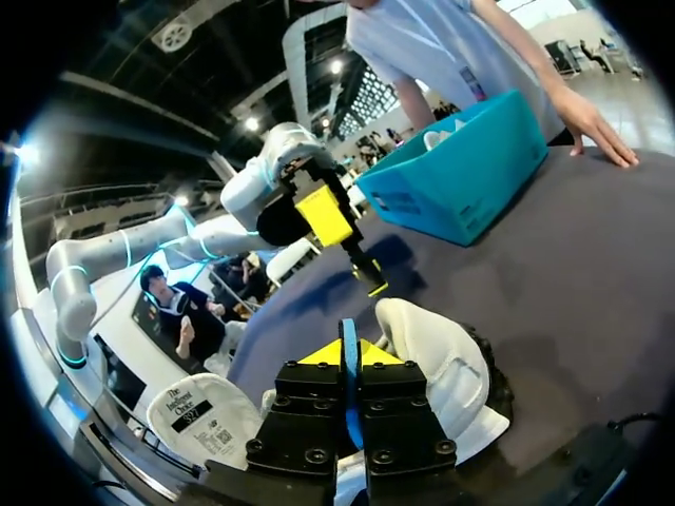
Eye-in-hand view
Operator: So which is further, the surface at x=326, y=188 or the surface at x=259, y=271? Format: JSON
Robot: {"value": "surface at x=259, y=271"}
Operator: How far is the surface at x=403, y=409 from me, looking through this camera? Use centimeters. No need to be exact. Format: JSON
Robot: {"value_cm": 6}
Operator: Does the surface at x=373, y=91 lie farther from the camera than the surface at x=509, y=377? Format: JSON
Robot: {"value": true}
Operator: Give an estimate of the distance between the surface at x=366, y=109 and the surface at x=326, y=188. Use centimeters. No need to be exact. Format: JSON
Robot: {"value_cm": 778}
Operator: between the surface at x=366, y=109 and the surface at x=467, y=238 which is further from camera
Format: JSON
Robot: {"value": "surface at x=366, y=109"}
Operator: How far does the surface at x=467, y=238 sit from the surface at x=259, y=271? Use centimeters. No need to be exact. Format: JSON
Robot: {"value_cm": 387}
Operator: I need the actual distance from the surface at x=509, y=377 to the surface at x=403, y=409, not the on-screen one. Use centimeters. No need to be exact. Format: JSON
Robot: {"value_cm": 12}
